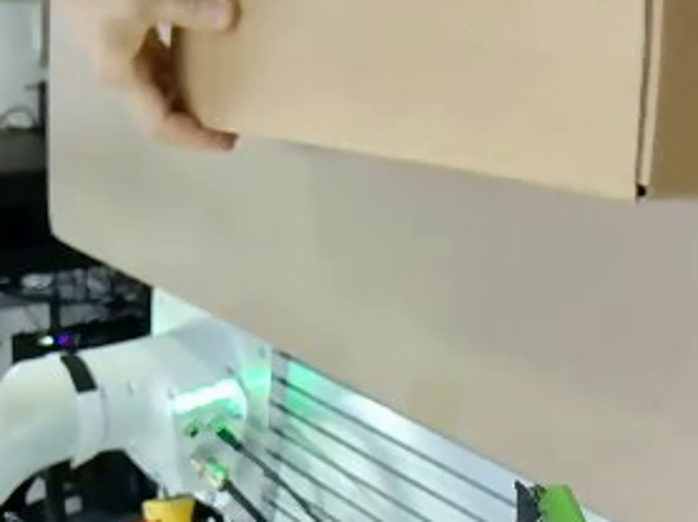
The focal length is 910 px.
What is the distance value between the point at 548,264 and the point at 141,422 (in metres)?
0.538

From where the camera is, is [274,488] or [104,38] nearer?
[104,38]

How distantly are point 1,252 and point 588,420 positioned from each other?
1721 mm

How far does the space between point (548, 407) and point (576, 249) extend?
96mm

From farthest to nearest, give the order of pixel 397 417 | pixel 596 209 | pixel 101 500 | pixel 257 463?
pixel 101 500
pixel 257 463
pixel 397 417
pixel 596 209

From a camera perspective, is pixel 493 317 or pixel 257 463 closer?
pixel 493 317

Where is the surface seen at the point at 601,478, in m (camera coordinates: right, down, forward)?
(0.147, 0.122, 0.505)

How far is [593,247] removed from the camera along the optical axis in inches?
19.49

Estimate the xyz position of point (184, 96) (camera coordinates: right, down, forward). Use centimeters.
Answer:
(-10.5, -10.8, 58.5)

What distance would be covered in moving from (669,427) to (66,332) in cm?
207.0

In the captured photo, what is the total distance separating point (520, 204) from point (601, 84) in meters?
0.172

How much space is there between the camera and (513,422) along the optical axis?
550 millimetres

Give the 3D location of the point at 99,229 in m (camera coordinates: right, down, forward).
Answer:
(-0.255, -0.034, 0.916)

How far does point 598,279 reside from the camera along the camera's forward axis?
0.495 m

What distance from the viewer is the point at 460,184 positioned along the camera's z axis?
0.565 m

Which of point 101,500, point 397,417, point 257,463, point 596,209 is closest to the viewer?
point 596,209

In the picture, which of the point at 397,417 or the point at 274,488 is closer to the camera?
the point at 397,417

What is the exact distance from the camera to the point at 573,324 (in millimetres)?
510

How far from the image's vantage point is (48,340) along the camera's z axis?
2281 mm

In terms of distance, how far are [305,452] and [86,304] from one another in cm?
171.7

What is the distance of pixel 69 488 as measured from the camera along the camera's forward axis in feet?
7.713

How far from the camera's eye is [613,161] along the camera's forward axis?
364 millimetres

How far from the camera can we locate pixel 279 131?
1.692ft
